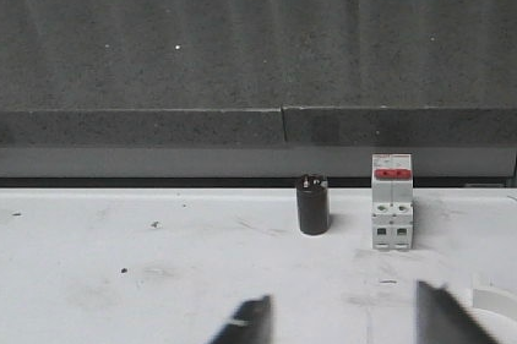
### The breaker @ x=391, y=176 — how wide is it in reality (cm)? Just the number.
3.4

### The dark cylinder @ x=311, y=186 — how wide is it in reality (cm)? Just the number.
2.8

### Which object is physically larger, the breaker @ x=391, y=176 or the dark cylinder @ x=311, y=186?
breaker

